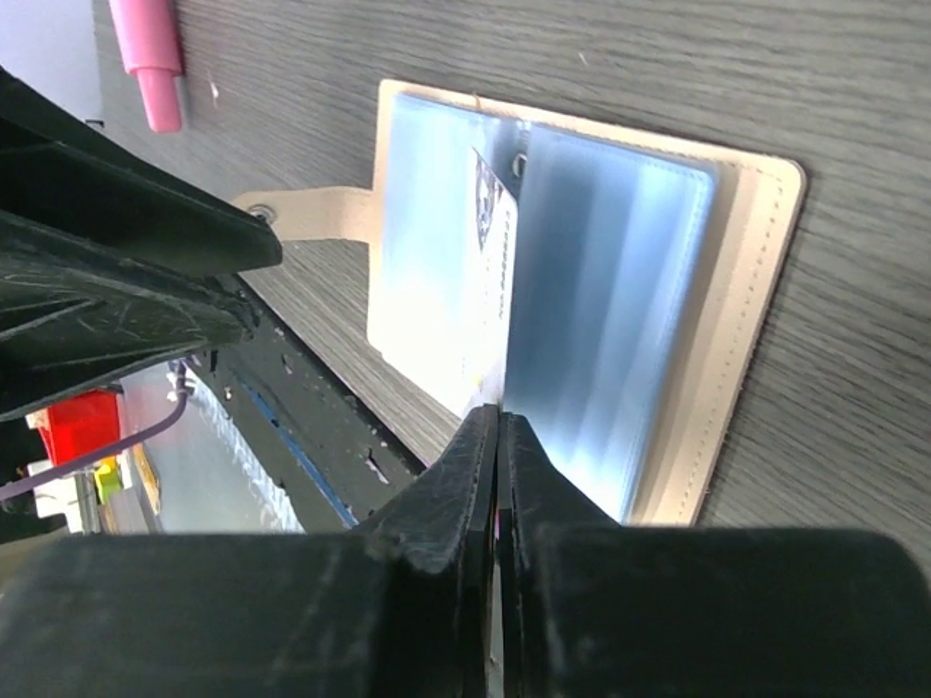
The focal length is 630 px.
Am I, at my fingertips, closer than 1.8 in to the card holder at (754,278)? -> No.
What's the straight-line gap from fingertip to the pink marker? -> 14.5 in.
